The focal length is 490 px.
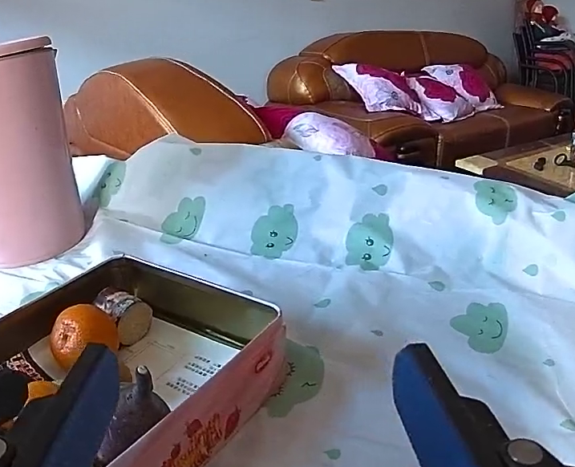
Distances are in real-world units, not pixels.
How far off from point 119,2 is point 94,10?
138mm

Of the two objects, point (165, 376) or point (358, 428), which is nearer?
point (358, 428)

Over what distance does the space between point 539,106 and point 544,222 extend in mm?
3242

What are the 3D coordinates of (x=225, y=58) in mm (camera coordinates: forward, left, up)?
(2633, 339, 985)

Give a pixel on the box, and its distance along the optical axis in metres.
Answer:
(184, 444), 0.217 metres

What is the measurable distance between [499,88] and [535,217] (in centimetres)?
334.5

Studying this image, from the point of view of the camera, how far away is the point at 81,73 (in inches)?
87.39

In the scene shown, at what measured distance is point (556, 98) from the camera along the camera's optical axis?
125.30 inches

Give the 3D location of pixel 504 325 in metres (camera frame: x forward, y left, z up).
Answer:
(0.340, -0.164, -0.069)

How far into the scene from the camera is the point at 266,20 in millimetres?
2689

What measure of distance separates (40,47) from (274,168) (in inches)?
10.43

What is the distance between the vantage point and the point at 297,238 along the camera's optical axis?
46.0cm

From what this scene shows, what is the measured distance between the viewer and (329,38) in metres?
2.880

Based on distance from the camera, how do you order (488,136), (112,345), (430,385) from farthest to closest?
1. (488,136)
2. (112,345)
3. (430,385)

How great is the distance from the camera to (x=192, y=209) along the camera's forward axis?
492 mm

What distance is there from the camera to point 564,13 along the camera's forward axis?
365.6 centimetres

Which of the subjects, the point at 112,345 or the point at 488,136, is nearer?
the point at 112,345

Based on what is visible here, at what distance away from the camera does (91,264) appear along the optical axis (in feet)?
1.361
